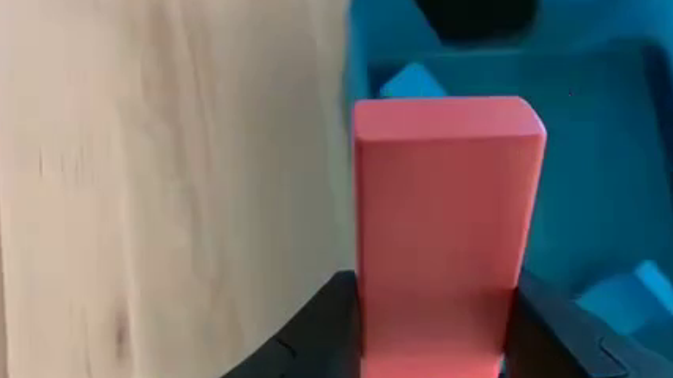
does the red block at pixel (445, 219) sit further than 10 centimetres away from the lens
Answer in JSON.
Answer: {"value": false}
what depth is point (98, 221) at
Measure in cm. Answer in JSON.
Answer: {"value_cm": 22.0}
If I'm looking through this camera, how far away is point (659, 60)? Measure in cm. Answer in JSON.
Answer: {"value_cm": 26.3}
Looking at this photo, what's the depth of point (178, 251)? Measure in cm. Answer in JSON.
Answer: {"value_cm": 22.3}
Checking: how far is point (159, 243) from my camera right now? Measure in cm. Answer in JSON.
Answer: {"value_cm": 22.2}
